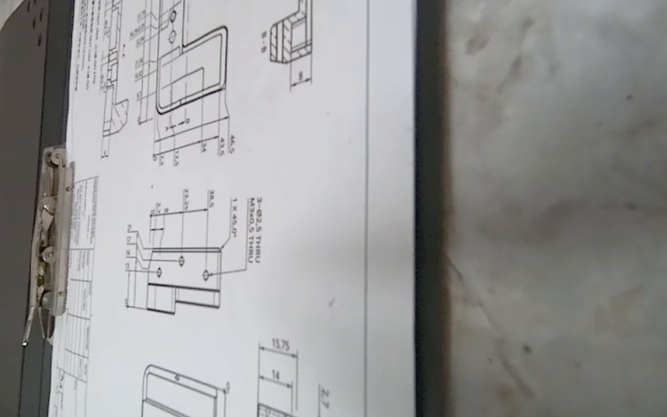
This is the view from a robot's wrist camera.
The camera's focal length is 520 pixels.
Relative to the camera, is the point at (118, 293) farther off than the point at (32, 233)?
No
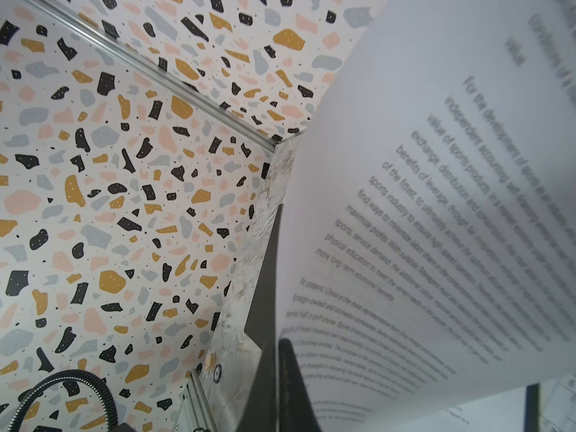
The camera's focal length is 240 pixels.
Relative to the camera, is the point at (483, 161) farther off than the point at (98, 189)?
No
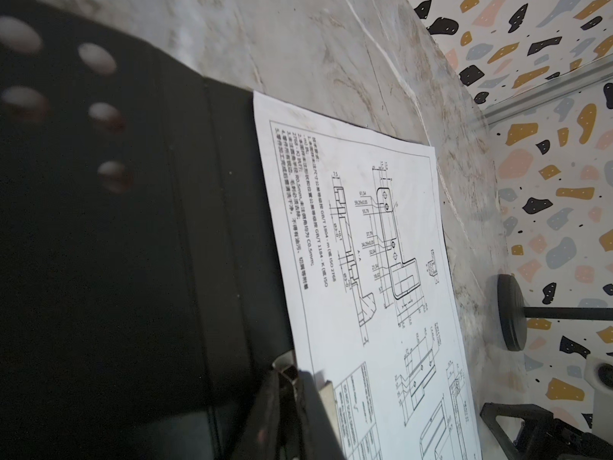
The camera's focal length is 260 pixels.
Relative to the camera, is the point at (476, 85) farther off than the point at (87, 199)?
Yes
